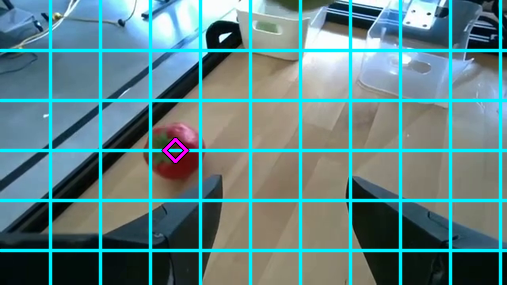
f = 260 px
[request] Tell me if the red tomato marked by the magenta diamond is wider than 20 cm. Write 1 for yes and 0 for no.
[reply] 0
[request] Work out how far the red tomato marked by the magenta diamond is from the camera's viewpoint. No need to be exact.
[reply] approx. 29 cm
